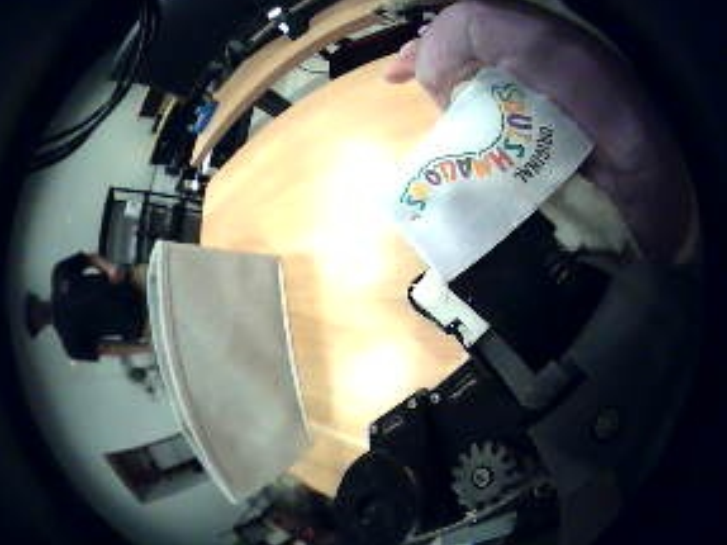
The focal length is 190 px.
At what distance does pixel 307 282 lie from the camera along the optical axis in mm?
239

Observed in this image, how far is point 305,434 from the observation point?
231mm

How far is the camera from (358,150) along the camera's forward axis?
20.7cm

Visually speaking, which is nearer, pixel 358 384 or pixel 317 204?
pixel 358 384

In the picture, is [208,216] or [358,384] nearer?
[358,384]

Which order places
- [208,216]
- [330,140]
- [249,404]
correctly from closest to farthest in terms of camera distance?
[249,404] → [330,140] → [208,216]

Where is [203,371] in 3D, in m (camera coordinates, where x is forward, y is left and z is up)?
(0.138, 0.158, -0.098)

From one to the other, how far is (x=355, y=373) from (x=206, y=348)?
165 mm

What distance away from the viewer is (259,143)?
30.9cm

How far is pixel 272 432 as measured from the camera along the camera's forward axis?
18.5 centimetres

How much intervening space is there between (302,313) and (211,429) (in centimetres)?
18.0

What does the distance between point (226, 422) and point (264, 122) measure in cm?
245.5

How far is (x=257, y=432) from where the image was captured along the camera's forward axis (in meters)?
0.17

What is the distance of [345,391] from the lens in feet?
0.69

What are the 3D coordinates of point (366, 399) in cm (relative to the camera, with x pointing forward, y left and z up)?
(20.0, -0.5, -14.9)

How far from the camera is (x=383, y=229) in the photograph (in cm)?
19.3

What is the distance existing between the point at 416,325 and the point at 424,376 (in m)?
0.05

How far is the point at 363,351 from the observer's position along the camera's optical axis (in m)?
0.20

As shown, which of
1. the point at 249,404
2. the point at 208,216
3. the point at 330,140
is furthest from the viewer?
the point at 208,216

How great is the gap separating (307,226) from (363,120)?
6.14 inches

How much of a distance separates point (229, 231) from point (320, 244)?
0.26 metres

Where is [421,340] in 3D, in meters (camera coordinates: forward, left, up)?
(0.174, -0.056, -0.065)

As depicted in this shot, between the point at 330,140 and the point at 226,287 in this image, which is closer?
the point at 226,287
